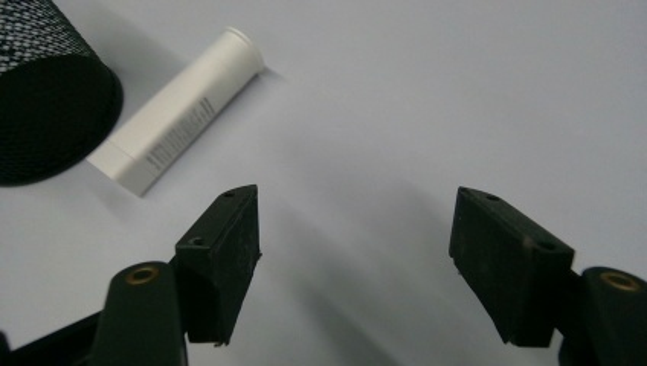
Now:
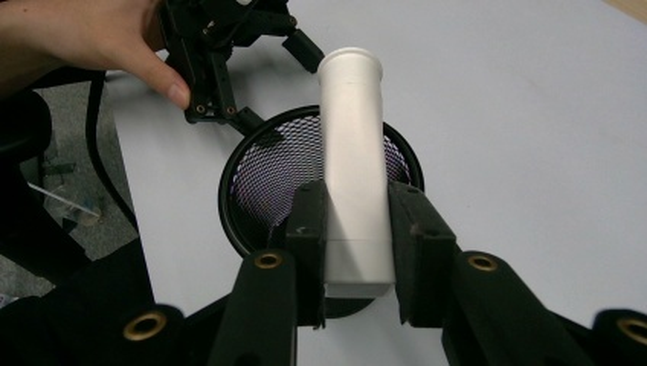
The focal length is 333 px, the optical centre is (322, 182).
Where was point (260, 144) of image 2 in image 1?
moved
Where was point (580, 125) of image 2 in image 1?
out of view
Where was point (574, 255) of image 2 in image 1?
[331, 28]
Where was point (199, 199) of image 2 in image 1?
out of view
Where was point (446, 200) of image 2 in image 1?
[189, 24]
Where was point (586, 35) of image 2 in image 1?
out of view
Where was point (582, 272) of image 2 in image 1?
[340, 40]
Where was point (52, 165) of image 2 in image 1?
out of view
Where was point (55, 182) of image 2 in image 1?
out of view
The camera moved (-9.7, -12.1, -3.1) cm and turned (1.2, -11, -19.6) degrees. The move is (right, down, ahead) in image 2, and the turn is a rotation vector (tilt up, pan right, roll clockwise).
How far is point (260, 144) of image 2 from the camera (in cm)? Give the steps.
Match in image 1: it moved, so can't triangulate
Estimated depth ≈ 16.7 cm
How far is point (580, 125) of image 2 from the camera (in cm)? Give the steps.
Match in image 1: out of view, so can't triangulate
Estimated depth ≈ 27.1 cm
